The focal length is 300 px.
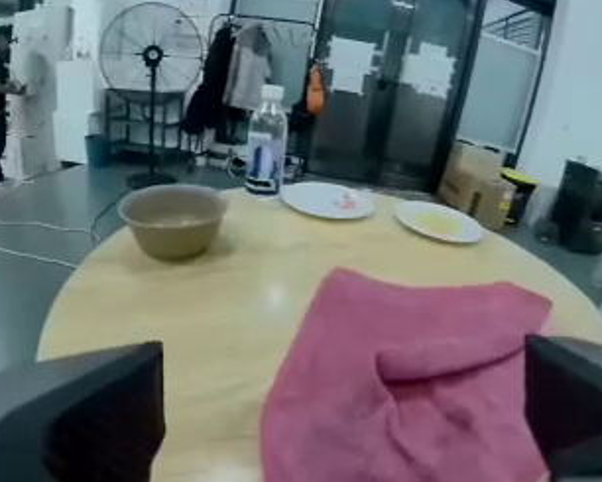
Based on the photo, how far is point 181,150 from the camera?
9.860ft

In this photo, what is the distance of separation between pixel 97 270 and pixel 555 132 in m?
3.85

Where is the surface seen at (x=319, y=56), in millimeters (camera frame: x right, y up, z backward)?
(149, 1937, -2744)

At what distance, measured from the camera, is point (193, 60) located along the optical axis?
2469 mm

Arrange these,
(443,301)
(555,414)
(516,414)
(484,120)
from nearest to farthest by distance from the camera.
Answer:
(555,414), (516,414), (443,301), (484,120)

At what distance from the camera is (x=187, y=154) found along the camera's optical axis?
302.8 cm

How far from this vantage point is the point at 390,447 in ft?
0.50

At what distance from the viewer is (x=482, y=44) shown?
2454 mm

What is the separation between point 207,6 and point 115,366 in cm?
333.3

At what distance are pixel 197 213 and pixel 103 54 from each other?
294.5 centimetres

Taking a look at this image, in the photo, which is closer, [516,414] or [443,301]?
[516,414]

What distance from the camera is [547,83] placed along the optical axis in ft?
7.60

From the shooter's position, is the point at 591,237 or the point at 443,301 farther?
the point at 591,237

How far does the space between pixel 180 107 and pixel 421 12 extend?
107.45 inches

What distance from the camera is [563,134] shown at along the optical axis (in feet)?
7.70

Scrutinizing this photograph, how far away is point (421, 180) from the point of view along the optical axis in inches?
128.15

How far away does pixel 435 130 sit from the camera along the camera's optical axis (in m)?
2.98

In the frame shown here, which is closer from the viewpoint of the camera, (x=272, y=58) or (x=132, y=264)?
(x=132, y=264)

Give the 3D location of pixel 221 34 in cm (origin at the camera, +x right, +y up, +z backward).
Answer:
(-77.1, 180.5, -226.1)

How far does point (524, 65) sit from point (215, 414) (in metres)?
4.10

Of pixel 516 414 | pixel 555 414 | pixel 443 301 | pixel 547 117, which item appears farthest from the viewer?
pixel 547 117

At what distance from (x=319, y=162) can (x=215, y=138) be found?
1.20m

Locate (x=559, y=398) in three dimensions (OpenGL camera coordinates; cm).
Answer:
(7.7, -5.2, -6.7)
